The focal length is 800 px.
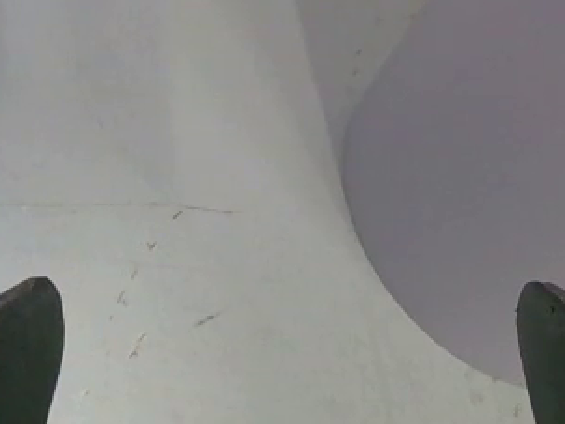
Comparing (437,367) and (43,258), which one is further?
(437,367)

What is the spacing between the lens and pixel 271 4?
0.42 m

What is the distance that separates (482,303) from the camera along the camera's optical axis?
1.083ft

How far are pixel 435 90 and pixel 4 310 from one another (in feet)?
0.74

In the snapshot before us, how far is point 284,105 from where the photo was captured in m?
0.39

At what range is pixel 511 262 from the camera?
0.31 metres

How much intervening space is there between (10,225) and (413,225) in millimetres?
162

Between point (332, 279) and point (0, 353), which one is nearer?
point (0, 353)

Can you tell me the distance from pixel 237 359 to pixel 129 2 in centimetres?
17.9

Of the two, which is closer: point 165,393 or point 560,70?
point 560,70

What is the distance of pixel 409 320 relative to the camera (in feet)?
1.19

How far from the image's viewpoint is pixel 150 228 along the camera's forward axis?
329 mm

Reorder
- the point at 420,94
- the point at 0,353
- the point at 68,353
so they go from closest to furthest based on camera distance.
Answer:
the point at 0,353 < the point at 68,353 < the point at 420,94

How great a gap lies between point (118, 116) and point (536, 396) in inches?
9.90

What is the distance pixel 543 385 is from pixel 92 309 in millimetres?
204

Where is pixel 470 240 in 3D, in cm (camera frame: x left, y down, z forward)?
(-7.4, 1.1, 31.5)

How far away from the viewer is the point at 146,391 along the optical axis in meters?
0.30

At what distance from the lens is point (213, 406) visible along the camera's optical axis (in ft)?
1.00

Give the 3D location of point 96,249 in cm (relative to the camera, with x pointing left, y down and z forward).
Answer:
(7.3, 1.5, 31.4)

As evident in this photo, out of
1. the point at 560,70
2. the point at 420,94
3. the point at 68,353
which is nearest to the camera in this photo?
the point at 560,70

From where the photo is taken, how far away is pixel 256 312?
13.04 inches

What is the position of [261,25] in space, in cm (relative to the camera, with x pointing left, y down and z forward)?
(1.1, -9.6, 41.2)

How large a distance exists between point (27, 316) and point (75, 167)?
203 millimetres
